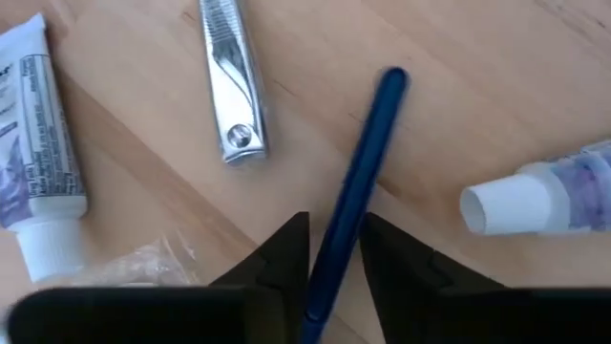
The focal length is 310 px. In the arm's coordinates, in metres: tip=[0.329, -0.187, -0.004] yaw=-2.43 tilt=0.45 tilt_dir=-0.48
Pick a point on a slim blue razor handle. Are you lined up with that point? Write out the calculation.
Slim blue razor handle: at (355, 195)
Where the gripper would land: (336, 228)
Gap right in the picture ≈ 0.008 m
Gap up in the picture ≈ 0.012 m
Picture right, in the arm's axes = (cos(yaw), sin(yaw)) = (cos(-2.43), sin(-2.43)) = (-0.757, -0.653)
Picture up, in the arm's axes = (-sin(yaw), cos(yaw)) = (0.653, -0.757)
Move = gap right · picture right + gap up · picture up = 0.008 · (-0.757, -0.653) + 0.012 · (0.653, -0.757) = (0.002, -0.014) m
Goal = tip + move = (0.329, -0.187) + (0.002, -0.014) = (0.331, -0.201) m
Distance to move = √(0.002² + (-0.014)²) = 0.014 m
Lined up (within 0.02 m)? 0.014 < 0.02, so yes
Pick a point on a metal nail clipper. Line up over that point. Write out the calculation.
Metal nail clipper: at (230, 80)
Where the gripper would land: (336, 228)
Gap right in the picture ≈ -0.034 m
Gap up in the picture ≈ 0.051 m
Picture right, in the arm's axes = (cos(yaw), sin(yaw)) = (cos(-2.43), sin(-2.43)) = (-0.757, -0.653)
Picture up, in the arm's axes = (-sin(yaw), cos(yaw)) = (0.653, -0.757)
Move = gap right · picture right + gap up · picture up = -0.034 · (-0.757, -0.653) + 0.051 · (0.653, -0.757) = (0.059, -0.016) m
Goal = tip + move = (0.329, -0.187) + (0.059, -0.016) = (0.388, -0.203) m
Distance to move = √(0.059² + (-0.016)²) = 0.061 m
Lined up before moving (within 0.02 m)? 0.061 ≥ 0.02, so no
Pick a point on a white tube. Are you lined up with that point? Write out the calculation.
White tube: at (535, 195)
Where the gripper would land: (336, 228)
Gap right in the picture ≈ 0.055 m
Gap up in the picture ≈ 0.012 m
Picture right, in the arm's axes = (cos(yaw), sin(yaw)) = (cos(-2.43), sin(-2.43)) = (-0.757, -0.653)
Picture up, in the arm's axes = (-sin(yaw), cos(yaw)) = (0.653, -0.757)
Move = gap right · picture right + gap up · picture up = 0.055 · (-0.757, -0.653) + 0.012 · (0.653, -0.757) = (-0.034, -0.045) m
Goal = tip + move = (0.329, -0.187) + (-0.034, -0.045) = (0.295, -0.232) m
Distance to move = √((-0.034)² + (-0.045)²) = 0.056 m
Lined up (within 0.02 m)? 0.056 ≥ 0.02, so no
